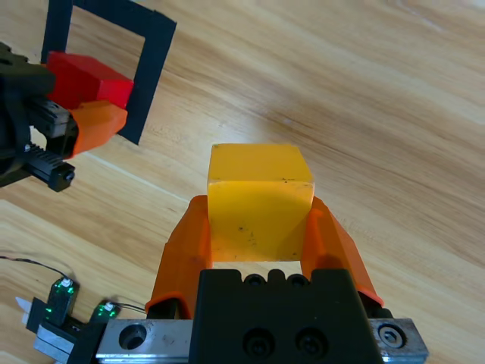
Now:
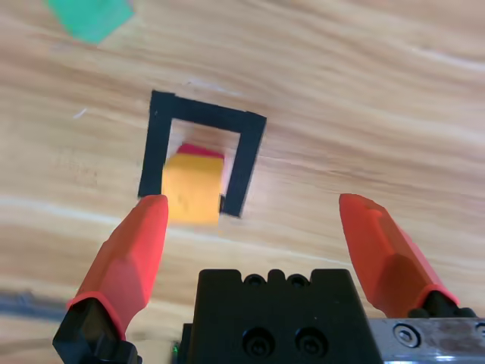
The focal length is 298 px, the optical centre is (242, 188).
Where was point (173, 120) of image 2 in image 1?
[74, 7]
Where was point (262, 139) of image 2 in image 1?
[169, 50]
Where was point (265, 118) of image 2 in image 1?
[175, 24]
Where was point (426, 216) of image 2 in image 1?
[364, 198]
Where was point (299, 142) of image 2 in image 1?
[211, 62]
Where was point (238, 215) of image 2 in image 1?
[136, 142]
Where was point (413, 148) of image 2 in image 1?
[355, 98]
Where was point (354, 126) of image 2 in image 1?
[279, 52]
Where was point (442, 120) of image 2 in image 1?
[399, 66]
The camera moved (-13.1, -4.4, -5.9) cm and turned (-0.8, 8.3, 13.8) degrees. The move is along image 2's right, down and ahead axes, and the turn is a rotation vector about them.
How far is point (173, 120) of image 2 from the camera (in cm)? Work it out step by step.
Same point in image 1: (74, 7)
Lens distortion: small
With the camera's turn undone = (74, 7) rotated by (0.8, -8.3, -13.8) degrees = (-36, 37)
Shift in x = -36 − 173 = -209 px
Pixels from centre = -36 − 242 = -278 px
Depth = (focal length × move right − pixels from centre × move ahead) ÷ shift = (298 × (-13.1) − (-278) × (-5.9)) ÷ (-209) = (-3903.8 − 1640.2) ÷ (-209) = -5544 ÷ (-209) = 26.5 cm
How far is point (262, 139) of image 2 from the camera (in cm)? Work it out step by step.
Same point in image 1: (169, 50)
Lens distortion: small
With the camera's turn undone = (169, 50) rotated by (0.8, -8.3, -13.8) degrees = (87, 65)
Shift in x = 87 − 262 = -175 px
Pixels from centre = 87 − 242 = -155 px
Depth = (focal length × move right − pixels from centre × move ahead) ÷ shift = (298 × (-13.1) − (-155) × (-5.9)) ÷ (-175) = (-3903.8 − 914.5) ÷ (-175) = -4818.3 ÷ (-175) = 27.5 cm
